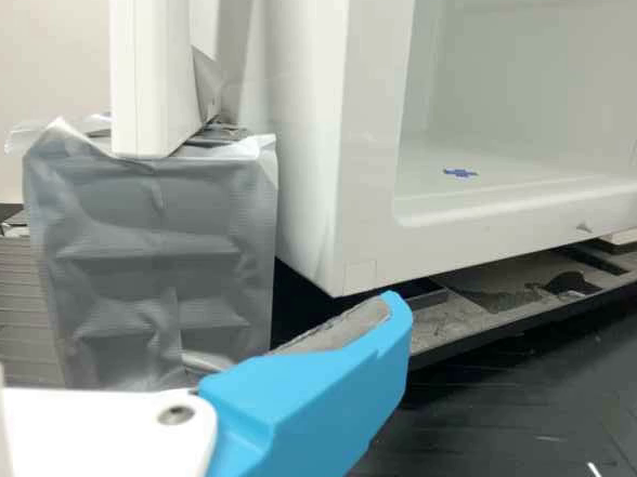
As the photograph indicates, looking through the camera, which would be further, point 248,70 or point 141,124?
point 248,70

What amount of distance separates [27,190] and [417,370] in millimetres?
203

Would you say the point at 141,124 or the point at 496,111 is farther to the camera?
the point at 496,111

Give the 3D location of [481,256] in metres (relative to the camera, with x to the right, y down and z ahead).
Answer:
(0.092, 0.010, 0.264)

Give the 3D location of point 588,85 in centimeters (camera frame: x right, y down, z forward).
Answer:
(20.1, -11.4, 35.2)

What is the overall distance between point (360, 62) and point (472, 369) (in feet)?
0.58

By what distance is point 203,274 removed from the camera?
0.20m

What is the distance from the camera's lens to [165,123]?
0.588 ft

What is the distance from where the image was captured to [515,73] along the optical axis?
40.3cm

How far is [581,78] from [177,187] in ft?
1.05

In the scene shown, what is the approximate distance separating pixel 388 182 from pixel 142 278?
116 mm

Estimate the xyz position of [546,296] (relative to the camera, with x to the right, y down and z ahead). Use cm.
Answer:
(14.1, 3.6, 29.0)

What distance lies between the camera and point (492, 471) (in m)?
0.20

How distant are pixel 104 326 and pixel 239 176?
0.09 meters

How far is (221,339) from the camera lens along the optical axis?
0.706ft

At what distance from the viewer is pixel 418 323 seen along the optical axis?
0.836 ft

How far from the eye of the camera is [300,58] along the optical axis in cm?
21.7

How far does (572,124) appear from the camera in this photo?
36.4 centimetres

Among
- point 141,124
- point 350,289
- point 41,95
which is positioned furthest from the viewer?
point 41,95

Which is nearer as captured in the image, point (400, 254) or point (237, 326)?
point (237, 326)

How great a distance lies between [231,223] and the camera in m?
0.20

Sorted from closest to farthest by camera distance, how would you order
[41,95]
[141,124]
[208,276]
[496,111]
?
[141,124], [208,276], [496,111], [41,95]

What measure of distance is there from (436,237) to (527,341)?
109 mm
